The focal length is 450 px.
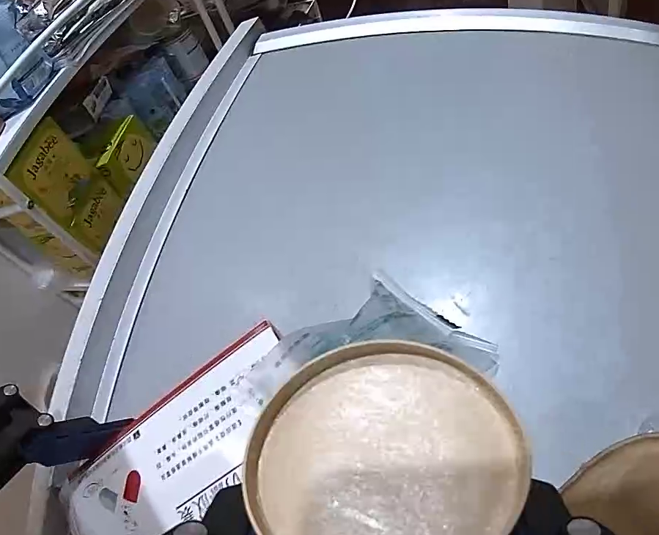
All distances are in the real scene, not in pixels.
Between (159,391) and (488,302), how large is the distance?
0.16 metres

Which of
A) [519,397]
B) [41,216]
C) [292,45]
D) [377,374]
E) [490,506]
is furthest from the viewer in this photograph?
[41,216]

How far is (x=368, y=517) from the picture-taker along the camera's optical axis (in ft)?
0.23

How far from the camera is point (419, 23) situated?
31.0 cm

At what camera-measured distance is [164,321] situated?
227 millimetres

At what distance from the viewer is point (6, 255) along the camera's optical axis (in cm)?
56.2

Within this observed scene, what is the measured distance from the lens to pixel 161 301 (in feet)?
0.77

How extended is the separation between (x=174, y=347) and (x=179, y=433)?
6.0 cm

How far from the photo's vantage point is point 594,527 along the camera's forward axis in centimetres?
6.5

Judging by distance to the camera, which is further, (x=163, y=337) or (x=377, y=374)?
(x=163, y=337)

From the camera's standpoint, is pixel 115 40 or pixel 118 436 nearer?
pixel 118 436

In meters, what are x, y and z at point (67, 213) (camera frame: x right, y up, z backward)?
(-0.330, 0.079, -0.499)

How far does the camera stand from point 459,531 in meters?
0.06

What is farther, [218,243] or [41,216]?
[41,216]

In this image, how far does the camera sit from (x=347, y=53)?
1.032 ft

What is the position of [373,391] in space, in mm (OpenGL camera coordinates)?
(8, -24, -85)

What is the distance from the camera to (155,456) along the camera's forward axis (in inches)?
6.40

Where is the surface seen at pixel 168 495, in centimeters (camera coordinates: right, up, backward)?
(-6.6, -8.5, -15.2)

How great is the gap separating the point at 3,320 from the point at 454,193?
26.72 inches

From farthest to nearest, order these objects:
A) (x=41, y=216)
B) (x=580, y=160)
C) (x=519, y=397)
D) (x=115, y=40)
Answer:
(x=115, y=40) → (x=41, y=216) → (x=580, y=160) → (x=519, y=397)

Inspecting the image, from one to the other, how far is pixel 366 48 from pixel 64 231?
40.5 cm

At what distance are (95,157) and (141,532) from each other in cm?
55.6

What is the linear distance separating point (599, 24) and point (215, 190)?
301mm
